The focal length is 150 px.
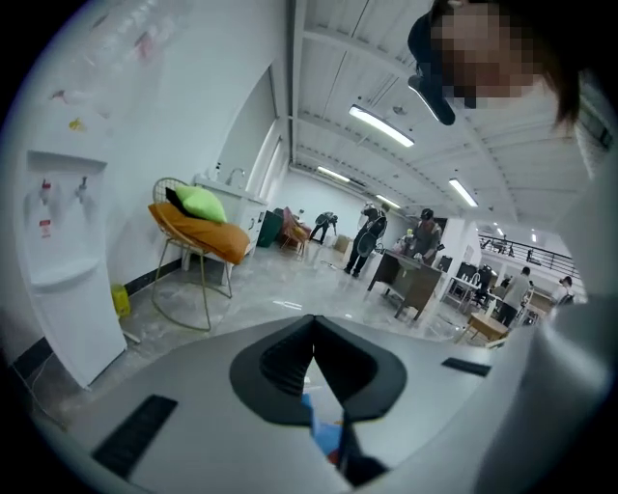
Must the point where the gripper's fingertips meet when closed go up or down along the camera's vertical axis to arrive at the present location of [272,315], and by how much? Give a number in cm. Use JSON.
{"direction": "down", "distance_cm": 45.0}

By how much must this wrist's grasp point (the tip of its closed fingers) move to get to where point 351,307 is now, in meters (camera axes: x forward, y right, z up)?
(1.407, 0.433, -0.618)

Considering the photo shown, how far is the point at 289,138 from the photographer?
127.37 inches

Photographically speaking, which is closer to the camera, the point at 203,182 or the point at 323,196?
the point at 203,182

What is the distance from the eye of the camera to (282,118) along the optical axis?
2.290 metres

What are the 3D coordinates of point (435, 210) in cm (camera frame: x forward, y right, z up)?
(411.1, 436.7, 126.9)

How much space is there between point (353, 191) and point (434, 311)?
4055 mm

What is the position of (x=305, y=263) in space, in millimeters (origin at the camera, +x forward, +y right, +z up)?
(2514, -97, -296)

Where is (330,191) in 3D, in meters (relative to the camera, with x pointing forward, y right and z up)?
(4.611, 0.644, 1.835)

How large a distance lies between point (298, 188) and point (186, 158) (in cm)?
406.5

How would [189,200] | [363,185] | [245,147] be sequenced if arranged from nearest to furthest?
[189,200], [245,147], [363,185]

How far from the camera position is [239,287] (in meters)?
1.165

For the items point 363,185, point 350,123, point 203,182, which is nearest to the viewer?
point 203,182

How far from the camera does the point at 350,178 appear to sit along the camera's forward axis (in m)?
4.481

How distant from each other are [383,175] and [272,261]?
4.050m

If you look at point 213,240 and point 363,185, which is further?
point 363,185

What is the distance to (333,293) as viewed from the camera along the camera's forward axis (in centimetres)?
171.4

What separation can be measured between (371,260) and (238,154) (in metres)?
3.128

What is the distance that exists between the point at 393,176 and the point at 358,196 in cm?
132.0

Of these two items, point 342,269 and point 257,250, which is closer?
point 257,250

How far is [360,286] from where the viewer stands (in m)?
2.334

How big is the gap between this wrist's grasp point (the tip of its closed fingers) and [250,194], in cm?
108.7

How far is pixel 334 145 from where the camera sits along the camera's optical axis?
3.277 meters

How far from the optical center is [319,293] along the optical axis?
1.586 meters

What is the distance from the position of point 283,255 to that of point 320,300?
131.0cm

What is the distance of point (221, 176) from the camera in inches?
57.30

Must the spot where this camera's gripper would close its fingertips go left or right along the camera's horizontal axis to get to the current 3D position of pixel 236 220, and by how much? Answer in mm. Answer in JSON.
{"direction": "left", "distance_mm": 570}
